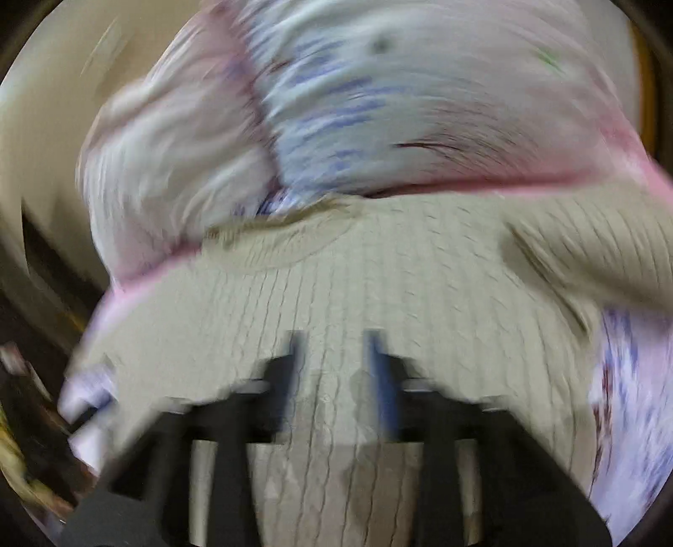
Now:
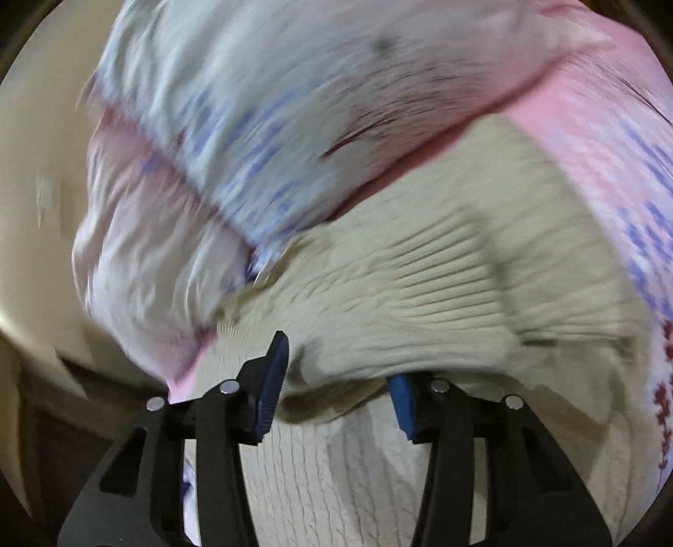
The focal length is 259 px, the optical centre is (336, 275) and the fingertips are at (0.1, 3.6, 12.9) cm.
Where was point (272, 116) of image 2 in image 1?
[379, 94]
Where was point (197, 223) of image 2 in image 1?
[247, 140]
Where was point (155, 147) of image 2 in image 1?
[251, 57]
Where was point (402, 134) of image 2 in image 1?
[462, 163]
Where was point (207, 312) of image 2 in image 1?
[203, 225]
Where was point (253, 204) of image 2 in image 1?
[312, 150]
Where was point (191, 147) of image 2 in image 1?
[286, 77]
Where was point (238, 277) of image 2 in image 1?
[253, 206]
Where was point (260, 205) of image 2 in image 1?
[318, 154]
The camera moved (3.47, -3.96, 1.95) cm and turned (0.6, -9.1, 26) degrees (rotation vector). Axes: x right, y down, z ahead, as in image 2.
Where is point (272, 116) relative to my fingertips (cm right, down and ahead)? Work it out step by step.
Match in image 1: (379, 94)
Lens distortion: large, but it mostly cancels out here
With the camera's turn undone = (379, 94) rotated by (-0.6, 9.1, -26) degrees = (335, 86)
Shift in x = 335 − 272 = 63 px
Pixels from centre = 335 − 336 = -1 px
Depth = (focal length × move right − pixels from centre × move ahead) ÷ shift = (259 × 3.47 − (-1) × 1.95) ÷ 63 = (898.73 − (-1.95)) ÷ 63 = 900.68 ÷ 63 = 14.3 cm
Right of the camera ≈ -4.2 cm
Down from the camera ≈ -10.4 cm
From the fingertips = (right, down, depth) − fingertips = (-4.2, -10.4, 14.3) − (0.1, 3.6, 12.9) = (-4.3, -14.0, 1.4) cm
If I closed now, would that point be between the fingertips? no
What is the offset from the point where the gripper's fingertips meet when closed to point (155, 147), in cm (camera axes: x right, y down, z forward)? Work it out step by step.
Match in image 1: (251, 57)
Lens distortion: large, but it mostly cancels out here
With the camera's turn undone = (251, 57) rotated by (-0.6, 9.1, -26) degrees = (215, 121)
Shift in x = 215 − 155 = 60 px
Pixels from centre = 215 − 336 = -121 px
Depth = (focal length × move right − pixels from centre × move ahead) ÷ shift = (259 × 3.47 − (-121) × 1.95) ÷ 60 = (898.73 − (-235.95)) ÷ 60 = 1134.68 ÷ 60 = 18.9 cm
Right of the camera ≈ -18.2 cm
Down from the camera ≈ -12.7 cm
From the fingertips = (right, down, depth) − fingertips = (-18.2, -12.7, 18.9) − (0.1, 3.6, 12.9) = (-18.3, -16.3, 6.0) cm
If I closed now, would that point be between the fingertips? no
